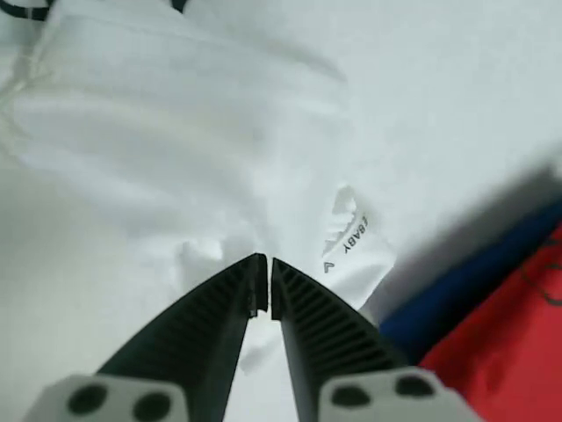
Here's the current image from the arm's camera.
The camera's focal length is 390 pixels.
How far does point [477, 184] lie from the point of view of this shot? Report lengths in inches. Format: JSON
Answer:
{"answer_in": 7.6}
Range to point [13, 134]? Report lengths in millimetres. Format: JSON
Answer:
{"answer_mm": 157}
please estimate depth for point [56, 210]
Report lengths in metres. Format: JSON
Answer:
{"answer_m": 0.170}
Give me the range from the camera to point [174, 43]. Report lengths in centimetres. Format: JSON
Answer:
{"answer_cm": 16.2}
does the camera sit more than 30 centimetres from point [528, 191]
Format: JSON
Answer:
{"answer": false}
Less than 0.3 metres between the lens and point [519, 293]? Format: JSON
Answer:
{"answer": true}
